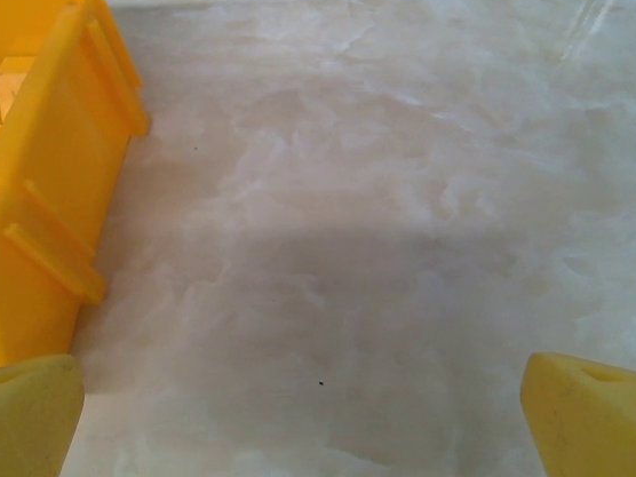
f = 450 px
Tell me how to nudge the arm so it's aiming right at the orange-yellow rectangular plastic bin @ (49, 156).
[A] right 8.4 cm and down 2.3 cm [B] left 8.4 cm and up 2.3 cm [C] right 8.4 cm and up 2.3 cm [D] left 8.4 cm and down 2.3 cm
[B]
What direction, left or right, puts the gripper in line with the orange bin @ (41, 179)?
[A] right [B] left
[B]
Based on the wrist camera, what up or down move of the end effector aligns it with the orange bin @ (41, 179)?
up 1.8 cm
